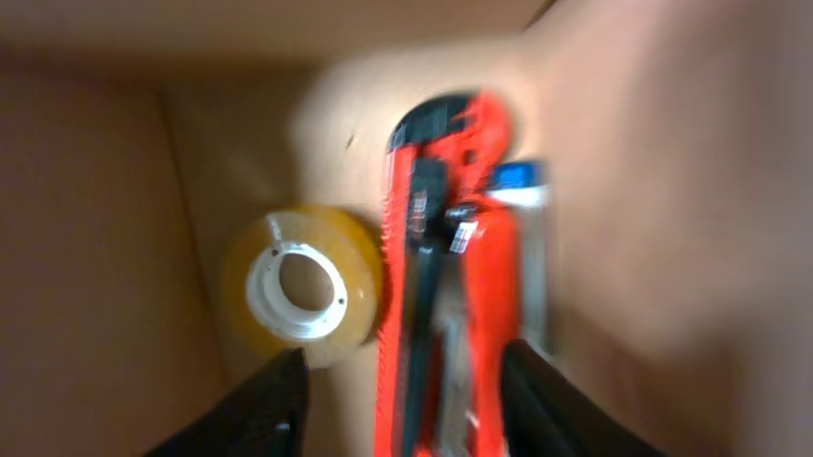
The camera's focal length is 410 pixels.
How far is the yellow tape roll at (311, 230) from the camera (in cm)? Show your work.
Actual size ≈ 6.0 cm
Edge pixels: (224, 265), (379, 300)
Size in the image = sqrt((379 - 224)^2 + (300 - 265)^2) = 159 px
Distance from the camera = focal length * actual size / size in the image = 410 * 6.0 / 159 = 15.5 cm
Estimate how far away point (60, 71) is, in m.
0.119
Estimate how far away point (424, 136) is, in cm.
13.9
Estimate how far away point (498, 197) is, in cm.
13.9
